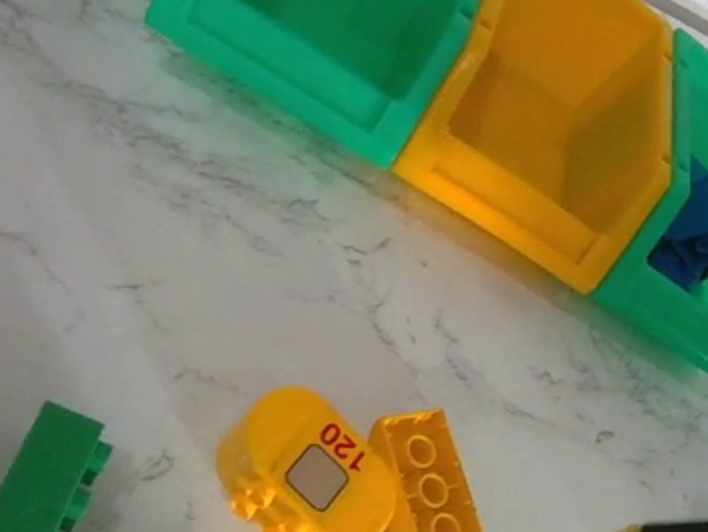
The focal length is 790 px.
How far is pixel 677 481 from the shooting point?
39.4cm

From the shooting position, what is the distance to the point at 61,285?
29.3cm

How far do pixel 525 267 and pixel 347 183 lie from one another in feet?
0.35

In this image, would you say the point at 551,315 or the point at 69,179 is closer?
the point at 69,179

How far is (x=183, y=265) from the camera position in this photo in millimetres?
321

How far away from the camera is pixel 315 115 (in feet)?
1.18

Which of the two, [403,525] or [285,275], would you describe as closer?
[403,525]

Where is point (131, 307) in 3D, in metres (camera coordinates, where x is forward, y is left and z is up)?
(0.301, 0.084, -0.016)

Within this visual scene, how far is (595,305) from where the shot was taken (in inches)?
17.01

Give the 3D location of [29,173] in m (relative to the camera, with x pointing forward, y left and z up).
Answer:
(0.310, 0.122, 0.034)

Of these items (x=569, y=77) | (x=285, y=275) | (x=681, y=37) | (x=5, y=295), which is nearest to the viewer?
(x=5, y=295)

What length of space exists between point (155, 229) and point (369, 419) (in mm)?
116

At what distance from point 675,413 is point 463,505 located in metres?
0.18

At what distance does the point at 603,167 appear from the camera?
43.4 cm

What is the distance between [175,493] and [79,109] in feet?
0.54

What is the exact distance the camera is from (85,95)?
34.0cm

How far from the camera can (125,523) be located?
260mm
